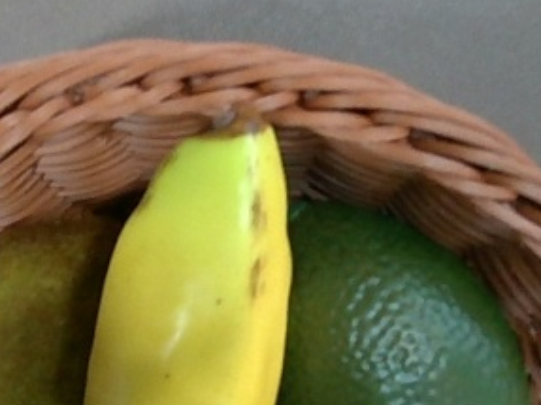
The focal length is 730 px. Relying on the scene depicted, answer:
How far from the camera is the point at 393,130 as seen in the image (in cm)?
15.1

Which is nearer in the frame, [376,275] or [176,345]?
[176,345]

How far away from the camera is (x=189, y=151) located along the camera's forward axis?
0.138 m

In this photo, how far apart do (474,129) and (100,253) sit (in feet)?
0.282

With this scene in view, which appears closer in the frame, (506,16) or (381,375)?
(381,375)

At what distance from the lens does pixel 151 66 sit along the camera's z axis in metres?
0.145

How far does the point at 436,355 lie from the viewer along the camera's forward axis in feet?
0.516

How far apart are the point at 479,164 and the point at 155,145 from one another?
0.070 metres

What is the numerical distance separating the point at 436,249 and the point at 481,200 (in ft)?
0.062

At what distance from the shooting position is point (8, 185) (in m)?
0.164

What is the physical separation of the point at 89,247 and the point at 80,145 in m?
0.024

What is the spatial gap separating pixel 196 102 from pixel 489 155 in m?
0.061

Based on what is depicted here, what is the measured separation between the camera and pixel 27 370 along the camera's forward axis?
16.4cm

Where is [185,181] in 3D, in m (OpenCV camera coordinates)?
(-0.016, -0.004, 0.137)

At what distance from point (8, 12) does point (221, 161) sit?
10.5cm

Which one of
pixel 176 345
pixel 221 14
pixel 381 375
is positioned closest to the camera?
pixel 176 345

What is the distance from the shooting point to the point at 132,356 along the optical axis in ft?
0.445

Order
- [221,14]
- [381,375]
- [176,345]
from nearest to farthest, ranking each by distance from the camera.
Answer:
[176,345]
[381,375]
[221,14]

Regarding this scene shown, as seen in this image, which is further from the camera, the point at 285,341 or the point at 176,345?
the point at 285,341

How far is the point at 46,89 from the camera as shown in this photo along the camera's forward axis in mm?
144

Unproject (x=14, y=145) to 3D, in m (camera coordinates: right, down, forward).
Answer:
(-0.053, -0.012, 0.146)

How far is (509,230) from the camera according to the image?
159mm

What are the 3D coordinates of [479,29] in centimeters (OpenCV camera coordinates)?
(6.1, -5.1, 22.0)
